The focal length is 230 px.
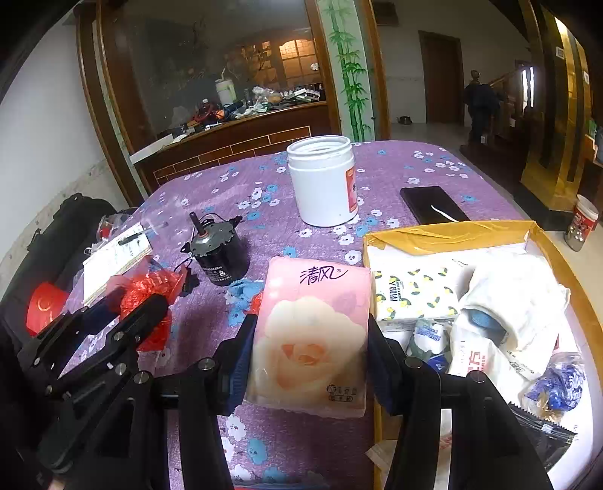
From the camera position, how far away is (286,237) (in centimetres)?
31.1

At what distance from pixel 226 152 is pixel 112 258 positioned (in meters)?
0.892

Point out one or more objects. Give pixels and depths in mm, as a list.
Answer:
- yellow cardboard box (449, 236): 215 mm
- pink tissue pack (313, 332): 99 mm
- small black motor (218, 253): 237 mm
- dark phone (436, 203): 305 mm
- lemon-print tissue pack (413, 292): 180 mm

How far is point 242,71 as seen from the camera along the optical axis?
3.011 feet

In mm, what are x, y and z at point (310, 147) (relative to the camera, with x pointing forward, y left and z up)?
(287, -4, 151)

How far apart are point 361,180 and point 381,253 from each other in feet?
0.739

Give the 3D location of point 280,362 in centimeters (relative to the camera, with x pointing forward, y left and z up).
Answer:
(9.4, 1.2, -4.5)

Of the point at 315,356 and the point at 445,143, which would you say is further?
the point at 445,143

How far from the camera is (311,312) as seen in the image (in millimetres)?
104

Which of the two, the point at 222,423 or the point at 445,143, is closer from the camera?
the point at 222,423

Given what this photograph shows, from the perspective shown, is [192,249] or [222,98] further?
[222,98]

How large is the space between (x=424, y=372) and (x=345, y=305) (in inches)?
1.91

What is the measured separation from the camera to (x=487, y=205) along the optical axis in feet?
0.936

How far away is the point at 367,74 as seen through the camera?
3.011 feet

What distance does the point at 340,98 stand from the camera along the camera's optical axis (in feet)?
3.368

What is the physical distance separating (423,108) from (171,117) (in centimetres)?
443.0

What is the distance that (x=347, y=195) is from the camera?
289 millimetres

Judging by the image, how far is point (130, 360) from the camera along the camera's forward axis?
0.087 metres
